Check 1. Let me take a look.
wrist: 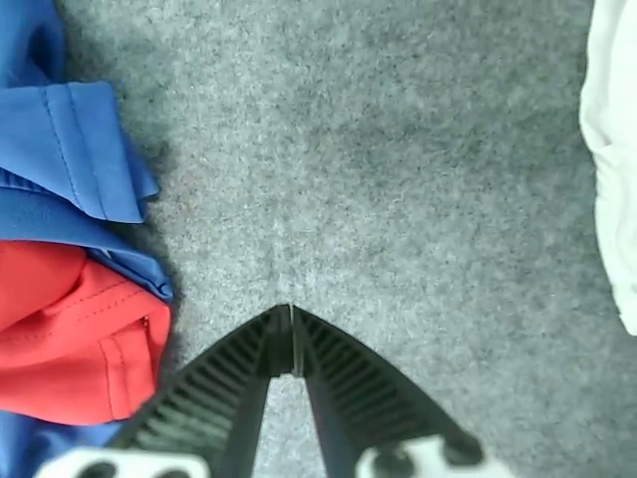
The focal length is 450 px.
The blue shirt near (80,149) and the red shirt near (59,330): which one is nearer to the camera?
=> The blue shirt
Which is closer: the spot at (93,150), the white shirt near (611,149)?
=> The spot at (93,150)
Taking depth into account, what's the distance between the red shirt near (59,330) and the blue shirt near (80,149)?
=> 6.8 centimeters
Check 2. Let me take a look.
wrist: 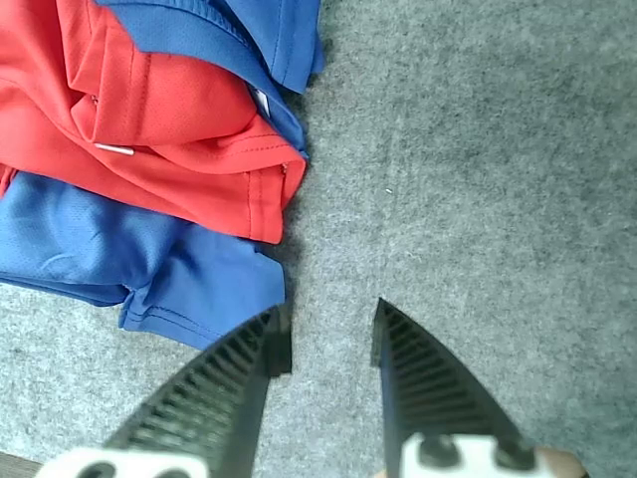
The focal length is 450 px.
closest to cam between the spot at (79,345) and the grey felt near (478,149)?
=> The grey felt near (478,149)
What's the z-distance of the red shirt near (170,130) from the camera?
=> 20.1 centimeters
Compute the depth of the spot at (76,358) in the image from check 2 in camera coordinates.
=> 29.1 centimeters
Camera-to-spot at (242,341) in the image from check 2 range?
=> 11.4 centimeters
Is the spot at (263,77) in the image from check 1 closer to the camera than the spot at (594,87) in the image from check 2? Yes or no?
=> Yes
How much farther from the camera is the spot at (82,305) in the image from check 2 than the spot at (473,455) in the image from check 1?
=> 21.0 centimeters
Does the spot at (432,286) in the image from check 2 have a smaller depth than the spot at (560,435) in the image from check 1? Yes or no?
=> No
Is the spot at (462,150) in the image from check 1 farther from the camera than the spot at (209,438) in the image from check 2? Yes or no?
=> Yes
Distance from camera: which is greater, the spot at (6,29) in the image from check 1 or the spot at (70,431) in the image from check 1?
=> The spot at (70,431) in the image from check 1
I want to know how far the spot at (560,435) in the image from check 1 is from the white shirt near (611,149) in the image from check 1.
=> 12.3 centimeters
